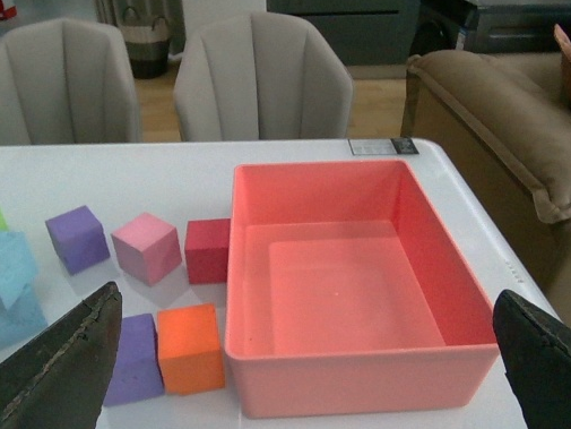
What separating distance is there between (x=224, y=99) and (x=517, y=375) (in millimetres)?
1175

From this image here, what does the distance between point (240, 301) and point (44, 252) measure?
31.4 centimetres

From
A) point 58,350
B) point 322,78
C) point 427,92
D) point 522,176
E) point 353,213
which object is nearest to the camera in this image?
point 58,350

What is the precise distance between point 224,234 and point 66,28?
88.5 centimetres

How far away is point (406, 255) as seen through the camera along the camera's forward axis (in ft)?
2.022

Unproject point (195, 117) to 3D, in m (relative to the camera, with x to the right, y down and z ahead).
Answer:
(-0.225, -0.242, 1.106)

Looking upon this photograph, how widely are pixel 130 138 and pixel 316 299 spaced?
77.8cm

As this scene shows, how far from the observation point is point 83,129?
1191 millimetres

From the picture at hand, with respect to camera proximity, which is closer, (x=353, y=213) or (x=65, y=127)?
(x=353, y=213)

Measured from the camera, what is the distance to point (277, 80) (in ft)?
3.966

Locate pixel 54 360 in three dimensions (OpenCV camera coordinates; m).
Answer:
(-0.038, 0.024, 0.073)

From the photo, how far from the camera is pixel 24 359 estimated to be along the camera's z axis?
7.3cm

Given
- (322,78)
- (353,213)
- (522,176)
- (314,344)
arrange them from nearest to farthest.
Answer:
(314,344) < (353,213) < (522,176) < (322,78)

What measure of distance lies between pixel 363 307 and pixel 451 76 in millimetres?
1151

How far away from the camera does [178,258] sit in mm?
595

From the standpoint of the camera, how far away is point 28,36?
110.0 centimetres

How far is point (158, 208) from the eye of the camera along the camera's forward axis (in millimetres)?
715

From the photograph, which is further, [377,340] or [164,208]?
[164,208]

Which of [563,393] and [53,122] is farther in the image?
[53,122]

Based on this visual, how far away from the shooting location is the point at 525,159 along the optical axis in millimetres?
1038

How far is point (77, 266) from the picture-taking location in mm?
580

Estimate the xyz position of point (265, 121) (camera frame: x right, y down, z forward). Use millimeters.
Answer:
(-58, -260, 1255)

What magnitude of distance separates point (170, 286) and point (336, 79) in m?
0.782
